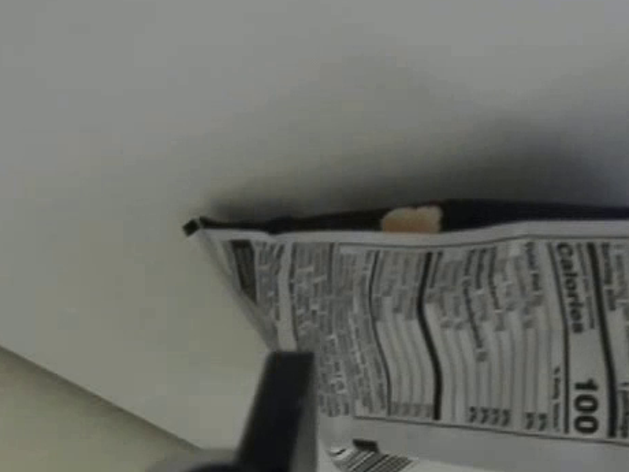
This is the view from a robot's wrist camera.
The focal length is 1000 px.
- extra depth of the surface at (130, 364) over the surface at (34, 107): 11 cm
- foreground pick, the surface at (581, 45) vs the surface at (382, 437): the surface at (581, 45)
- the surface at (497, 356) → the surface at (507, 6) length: 9 cm
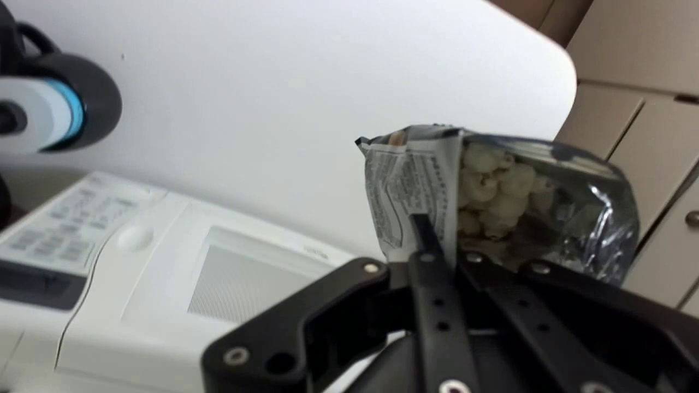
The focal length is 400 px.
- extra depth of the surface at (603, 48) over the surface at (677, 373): 102 cm
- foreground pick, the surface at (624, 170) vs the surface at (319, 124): the surface at (319, 124)
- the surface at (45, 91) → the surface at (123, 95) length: 13 cm
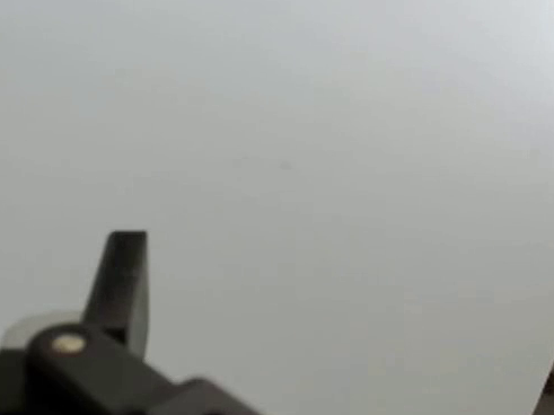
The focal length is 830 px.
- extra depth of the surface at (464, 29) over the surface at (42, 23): 10 cm
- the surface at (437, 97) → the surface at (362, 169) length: 6 cm
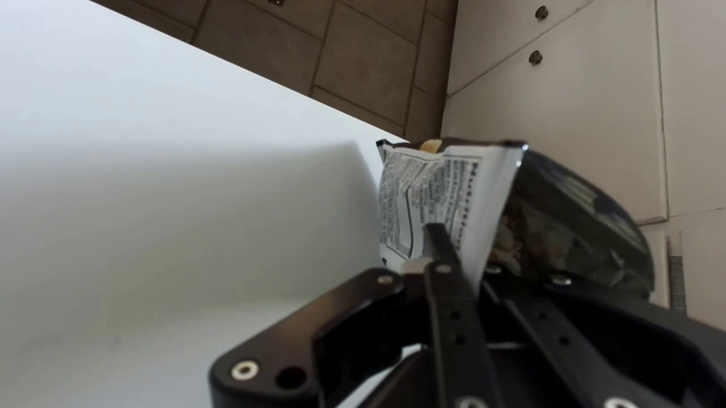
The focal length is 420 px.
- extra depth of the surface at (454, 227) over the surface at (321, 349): 5 cm
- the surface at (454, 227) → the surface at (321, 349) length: 7 cm
